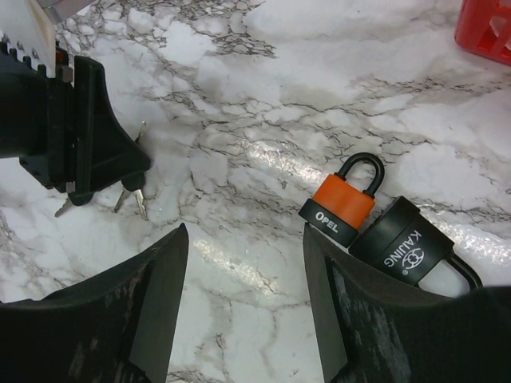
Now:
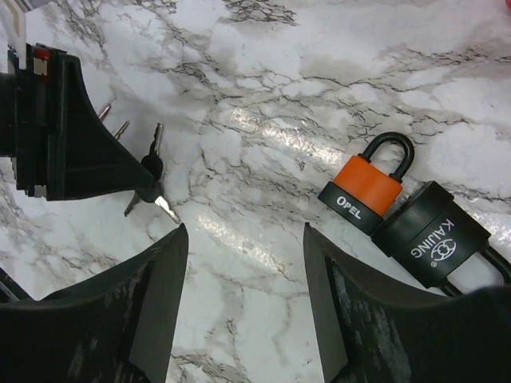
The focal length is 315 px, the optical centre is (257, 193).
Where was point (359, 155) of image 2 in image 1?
[335, 174]
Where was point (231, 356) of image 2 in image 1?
[220, 370]
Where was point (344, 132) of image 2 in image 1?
[321, 153]
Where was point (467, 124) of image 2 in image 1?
[430, 145]
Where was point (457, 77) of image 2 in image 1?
[419, 103]
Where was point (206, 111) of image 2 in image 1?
[194, 135]
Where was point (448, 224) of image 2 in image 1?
[416, 235]
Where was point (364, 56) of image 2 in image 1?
[337, 85]
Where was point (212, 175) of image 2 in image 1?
[201, 195]
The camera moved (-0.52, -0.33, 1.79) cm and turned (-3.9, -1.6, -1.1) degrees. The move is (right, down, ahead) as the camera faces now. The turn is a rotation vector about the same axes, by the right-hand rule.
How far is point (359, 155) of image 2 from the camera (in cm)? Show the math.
In image 1: (335, 174)
Lens distortion: small
Corrected for the turn = (335, 174) rotated by (3.9, 1.6, 1.1) degrees = (345, 154)
Shift in x = 345 - 359 = -14 px
Pixels from centre = 345 - 257 = 88 px
Depth = (focal length * move right - pixels from centre * move ahead) / shift = (315 * (-0.52) - 88 * 1.79) / (-14) = (-163.8 - 157.52) / (-14) = -321.32 / (-14) = 23.0 cm
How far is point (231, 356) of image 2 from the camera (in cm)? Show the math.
In image 1: (220, 370)
Lens distortion: small
Corrected for the turn = (220, 370) rotated by (3.9, 1.6, 1.1) degrees = (227, 342)
Shift in y = 342 - 356 = -14 px
Pixels from centre = 342 - 193 = 149 px
Depth = (focal length * move down - pixels from centre * move ahead) / shift = (315 * (-0.33) - 149 * 1.79) / (-14) = (-103.95 - 266.71) / (-14) = -370.66 / (-14) = 26.5 cm
